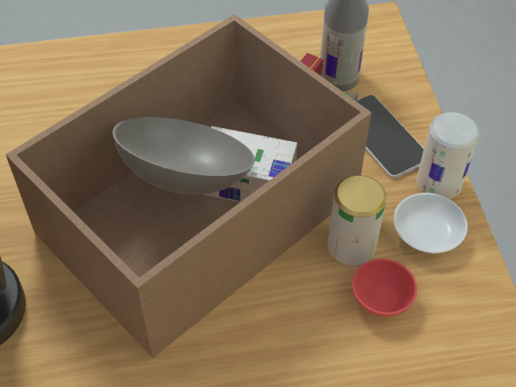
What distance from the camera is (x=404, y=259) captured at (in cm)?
112.1

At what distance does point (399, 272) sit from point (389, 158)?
0.674 feet

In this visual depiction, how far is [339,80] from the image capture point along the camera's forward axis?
4.240 feet

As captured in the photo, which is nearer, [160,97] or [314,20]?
[160,97]

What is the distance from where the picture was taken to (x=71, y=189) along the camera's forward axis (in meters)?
1.13

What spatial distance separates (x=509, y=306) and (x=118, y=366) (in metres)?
0.51

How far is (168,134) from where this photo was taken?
1142 mm

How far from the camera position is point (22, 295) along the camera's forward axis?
1058 mm

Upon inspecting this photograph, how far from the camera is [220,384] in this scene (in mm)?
1009

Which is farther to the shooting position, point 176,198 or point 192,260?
point 176,198

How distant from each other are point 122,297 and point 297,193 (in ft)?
0.83

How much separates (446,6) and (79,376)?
1.92m

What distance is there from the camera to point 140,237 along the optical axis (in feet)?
3.73

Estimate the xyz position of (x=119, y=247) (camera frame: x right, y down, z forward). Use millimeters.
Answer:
(-189, 74, 1126)

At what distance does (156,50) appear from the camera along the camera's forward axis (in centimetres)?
136.8

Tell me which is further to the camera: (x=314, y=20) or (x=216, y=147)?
(x=314, y=20)

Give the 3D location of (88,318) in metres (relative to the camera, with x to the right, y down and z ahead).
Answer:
(-0.219, 0.161, 1.064)
